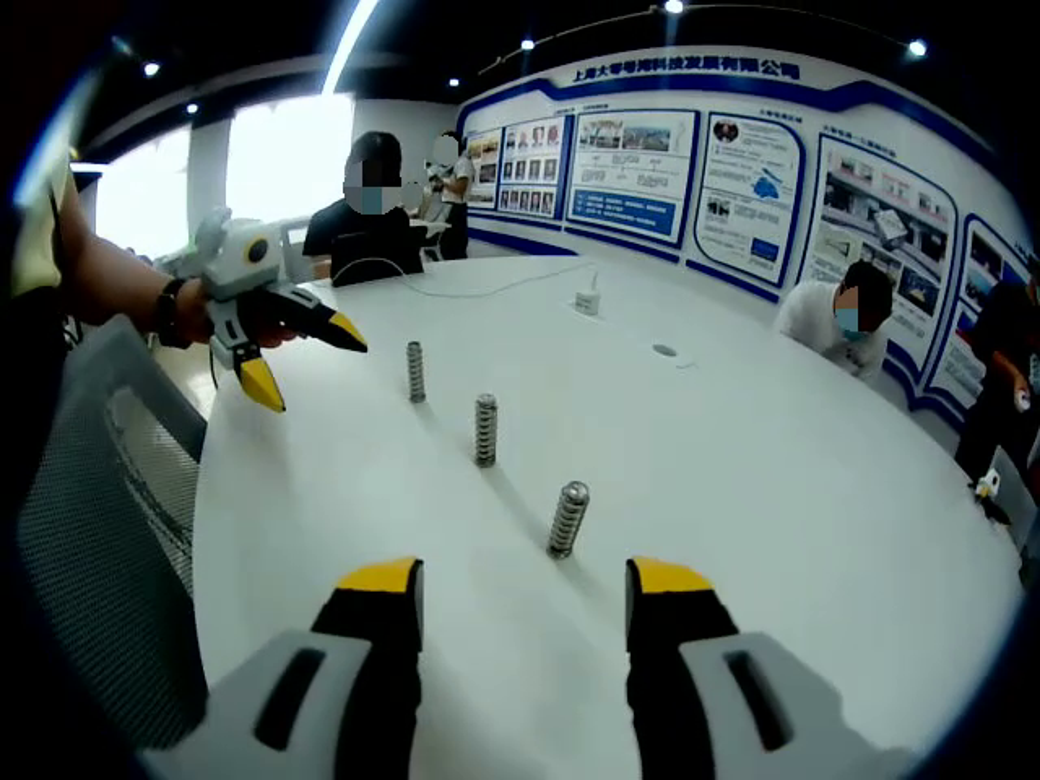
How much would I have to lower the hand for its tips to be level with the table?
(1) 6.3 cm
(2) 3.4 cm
1
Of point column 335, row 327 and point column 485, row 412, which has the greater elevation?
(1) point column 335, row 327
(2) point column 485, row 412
1
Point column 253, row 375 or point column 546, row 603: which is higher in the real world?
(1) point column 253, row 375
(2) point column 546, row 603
1
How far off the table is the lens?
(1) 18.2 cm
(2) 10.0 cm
1
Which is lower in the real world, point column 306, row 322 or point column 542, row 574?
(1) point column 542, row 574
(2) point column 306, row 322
1
